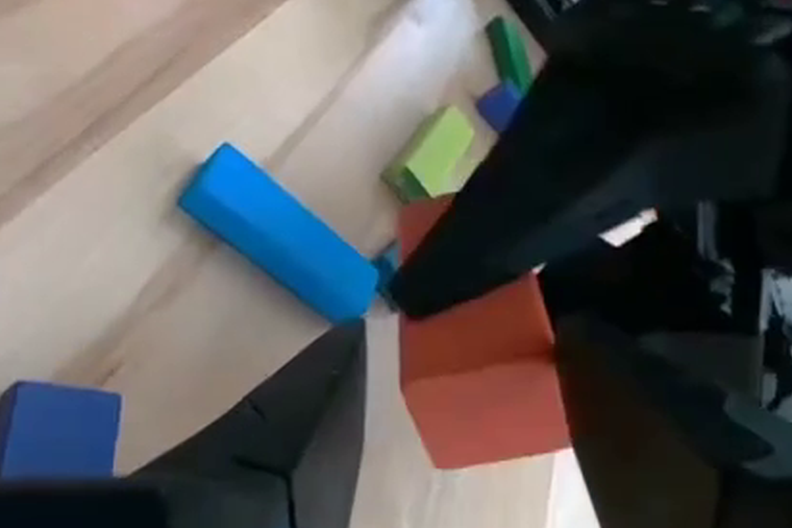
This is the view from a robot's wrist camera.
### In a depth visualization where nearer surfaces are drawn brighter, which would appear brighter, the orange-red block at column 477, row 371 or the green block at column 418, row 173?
the orange-red block

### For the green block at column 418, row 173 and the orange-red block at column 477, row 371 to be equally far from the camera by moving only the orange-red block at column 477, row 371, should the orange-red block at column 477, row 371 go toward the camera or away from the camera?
away from the camera

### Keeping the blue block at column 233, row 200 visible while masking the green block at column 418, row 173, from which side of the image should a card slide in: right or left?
right

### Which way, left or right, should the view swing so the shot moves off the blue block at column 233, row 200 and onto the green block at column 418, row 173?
right

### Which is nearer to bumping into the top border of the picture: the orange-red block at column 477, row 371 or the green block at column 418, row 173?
the green block

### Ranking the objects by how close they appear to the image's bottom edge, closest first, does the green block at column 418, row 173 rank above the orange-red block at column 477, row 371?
no

